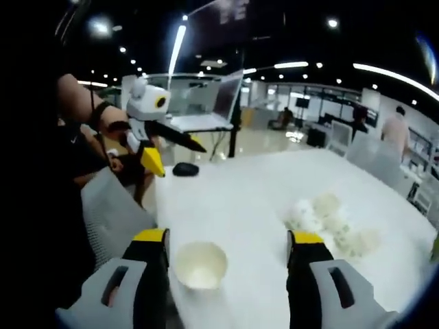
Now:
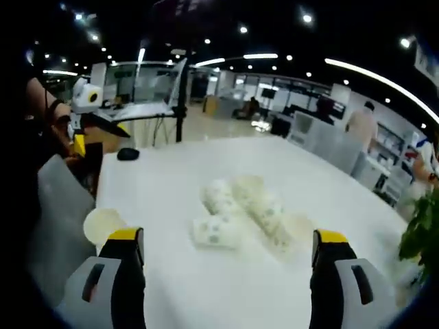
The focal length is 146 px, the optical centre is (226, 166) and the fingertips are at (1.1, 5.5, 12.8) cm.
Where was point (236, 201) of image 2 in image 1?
[319, 219]
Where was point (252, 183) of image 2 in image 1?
[331, 201]
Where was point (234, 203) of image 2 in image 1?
[319, 222]
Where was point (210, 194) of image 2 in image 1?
[296, 214]
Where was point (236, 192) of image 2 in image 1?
[319, 211]
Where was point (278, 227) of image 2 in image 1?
[355, 241]
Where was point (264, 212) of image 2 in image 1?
[341, 228]
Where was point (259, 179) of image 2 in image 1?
[335, 197]
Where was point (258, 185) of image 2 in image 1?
[335, 203]
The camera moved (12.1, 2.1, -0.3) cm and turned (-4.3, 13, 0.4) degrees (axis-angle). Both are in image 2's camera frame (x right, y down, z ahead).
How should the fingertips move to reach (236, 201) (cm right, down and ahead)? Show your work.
In image 1: (319, 219)
Lens distortion: too large to triangulate
Depth ≈ 31.2 cm
Right of the camera = (x - centre x) * depth / focal length = (236 - 226) * 31.2 / 146 = 2.1 cm
Down from the camera = (y - centre y) * depth / focal length = (201 - 166) * 31.2 / 146 = 7.5 cm
From the fingertips = (right, down, depth) - fingertips = (2.1, 7.5, 31.2) - (1.1, 5.5, 12.8) = (1.0, 2.0, 18.4) cm
Between the fingers? no
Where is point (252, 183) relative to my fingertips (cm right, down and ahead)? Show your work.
In image 1: (331, 201)
Lens distortion: too large to triangulate
Depth ≈ 33.4 cm
Right of the camera ≈ 6.1 cm
Down from the camera ≈ 3.8 cm
From the fingertips = (right, down, depth) - fingertips = (6.1, 3.8, 33.4) - (1.1, 5.5, 12.8) = (5.0, -1.7, 20.6) cm
Between the fingers? no
